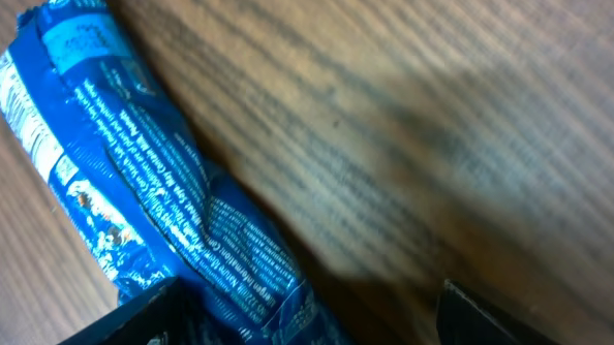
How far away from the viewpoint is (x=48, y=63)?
10.3 centimetres

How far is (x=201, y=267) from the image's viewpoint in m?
0.089

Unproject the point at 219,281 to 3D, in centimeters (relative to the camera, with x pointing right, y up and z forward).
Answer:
(-2.3, -2.9, 8.8)

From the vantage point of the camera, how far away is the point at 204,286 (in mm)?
88

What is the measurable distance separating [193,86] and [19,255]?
0.364 feet

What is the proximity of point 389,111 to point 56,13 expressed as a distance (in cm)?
11.1

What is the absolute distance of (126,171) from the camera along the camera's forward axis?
0.313 feet

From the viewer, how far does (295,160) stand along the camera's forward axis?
0.112 metres

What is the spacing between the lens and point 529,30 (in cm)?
9.4

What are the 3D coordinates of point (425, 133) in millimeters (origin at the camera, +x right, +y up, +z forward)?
(36, 12, 101)

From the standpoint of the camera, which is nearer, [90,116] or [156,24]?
[90,116]

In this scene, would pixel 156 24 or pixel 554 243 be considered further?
pixel 156 24

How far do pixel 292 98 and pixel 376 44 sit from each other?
0.104 ft

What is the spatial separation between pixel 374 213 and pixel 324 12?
0.067 metres

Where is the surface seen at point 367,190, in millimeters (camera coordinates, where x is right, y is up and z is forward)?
(19, -6, 106)

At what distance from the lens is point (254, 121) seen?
11.6 cm

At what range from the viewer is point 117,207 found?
0.311 feet

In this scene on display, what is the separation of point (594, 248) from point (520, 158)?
3.1cm

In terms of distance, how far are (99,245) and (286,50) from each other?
0.084m

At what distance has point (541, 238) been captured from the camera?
93 millimetres

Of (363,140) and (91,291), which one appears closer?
(363,140)
